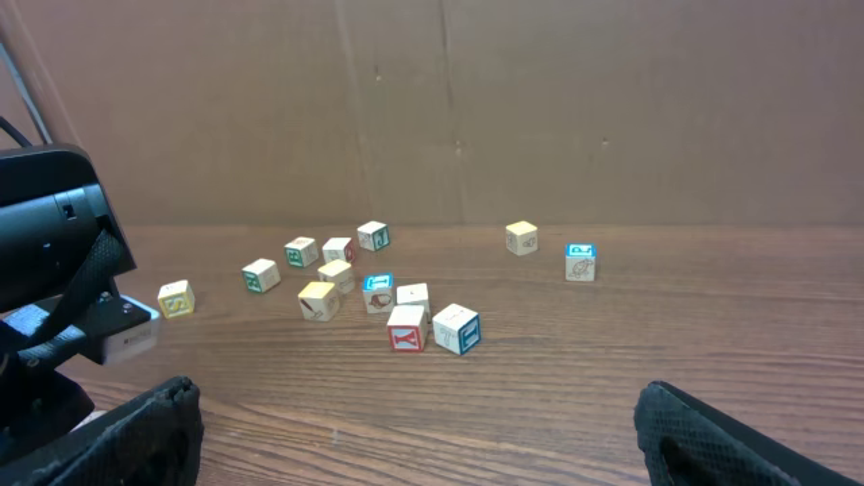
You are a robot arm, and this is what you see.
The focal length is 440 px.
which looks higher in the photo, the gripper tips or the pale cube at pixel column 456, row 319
The pale cube at pixel column 456, row 319
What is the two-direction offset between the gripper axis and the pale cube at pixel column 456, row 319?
2.4cm to the right; 15.4cm down
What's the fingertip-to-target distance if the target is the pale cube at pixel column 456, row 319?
Approximately 29.9cm
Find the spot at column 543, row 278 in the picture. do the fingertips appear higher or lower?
Lower
